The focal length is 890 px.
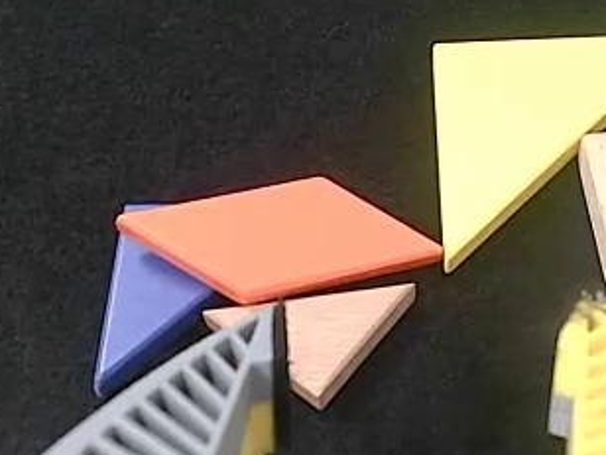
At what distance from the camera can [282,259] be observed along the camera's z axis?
202 mm

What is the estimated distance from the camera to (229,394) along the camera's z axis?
11.0 cm

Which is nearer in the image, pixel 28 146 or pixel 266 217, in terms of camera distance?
pixel 266 217

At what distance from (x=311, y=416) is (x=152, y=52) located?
0.121 metres

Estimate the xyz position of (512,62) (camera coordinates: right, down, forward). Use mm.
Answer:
(56, -44, 235)

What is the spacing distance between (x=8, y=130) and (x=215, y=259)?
0.086 metres

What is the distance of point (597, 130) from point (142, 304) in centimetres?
11.9

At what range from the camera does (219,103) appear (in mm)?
247

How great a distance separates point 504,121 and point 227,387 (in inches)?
5.35

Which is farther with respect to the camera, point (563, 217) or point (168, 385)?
point (563, 217)

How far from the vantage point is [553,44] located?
236mm

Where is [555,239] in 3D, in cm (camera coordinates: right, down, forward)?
(6.0, 0.3, 21.1)

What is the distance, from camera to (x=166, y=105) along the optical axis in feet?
0.815

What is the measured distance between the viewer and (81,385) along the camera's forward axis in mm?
206

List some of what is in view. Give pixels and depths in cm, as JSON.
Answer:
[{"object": "small tan wooden triangle", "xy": [335, 335], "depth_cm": 19.6}]

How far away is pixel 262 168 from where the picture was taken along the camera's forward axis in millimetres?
233

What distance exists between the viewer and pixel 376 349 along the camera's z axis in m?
0.201

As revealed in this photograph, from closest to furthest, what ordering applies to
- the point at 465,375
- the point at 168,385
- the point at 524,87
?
the point at 168,385
the point at 465,375
the point at 524,87
